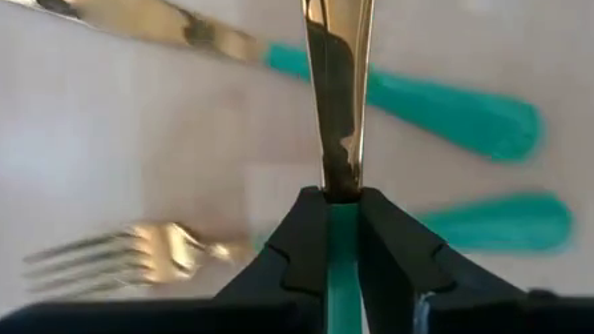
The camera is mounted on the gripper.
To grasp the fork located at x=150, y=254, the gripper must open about 1 inch.
